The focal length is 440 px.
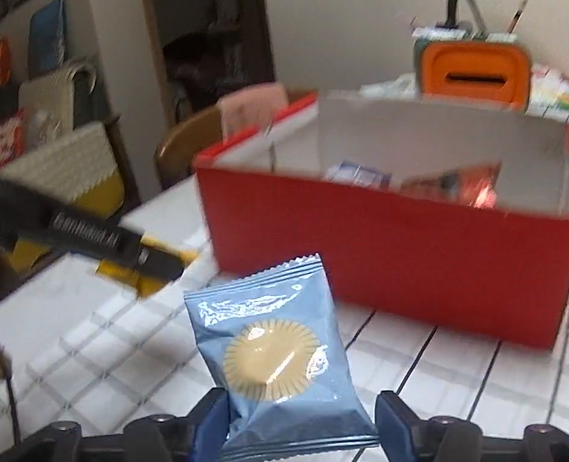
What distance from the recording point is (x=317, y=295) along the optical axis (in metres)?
0.160

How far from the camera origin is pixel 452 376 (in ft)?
0.844

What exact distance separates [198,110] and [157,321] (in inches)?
136.63

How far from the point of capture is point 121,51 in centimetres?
197.1

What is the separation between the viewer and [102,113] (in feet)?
6.492

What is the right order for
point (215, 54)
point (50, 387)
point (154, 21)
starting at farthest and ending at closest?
point (215, 54)
point (154, 21)
point (50, 387)

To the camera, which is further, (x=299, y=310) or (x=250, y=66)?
(x=250, y=66)

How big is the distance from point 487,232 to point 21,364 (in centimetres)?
36.4

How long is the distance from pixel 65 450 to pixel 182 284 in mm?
317

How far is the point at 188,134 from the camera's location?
789 millimetres

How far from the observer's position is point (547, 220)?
212 millimetres

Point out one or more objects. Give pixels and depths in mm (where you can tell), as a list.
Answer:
- blue cookie packet [275,360]: 141 mm
- black cable [13,415]
- red box [392,258]: 284 mm

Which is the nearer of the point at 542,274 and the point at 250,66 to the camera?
the point at 542,274

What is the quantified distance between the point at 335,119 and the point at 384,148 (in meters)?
0.063

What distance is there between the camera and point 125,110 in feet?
6.775

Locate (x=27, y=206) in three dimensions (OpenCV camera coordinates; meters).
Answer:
(-0.103, -0.013, 0.160)

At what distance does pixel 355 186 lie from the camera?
26.7 cm

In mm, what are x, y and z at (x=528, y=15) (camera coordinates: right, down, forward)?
(582, -552, 896)
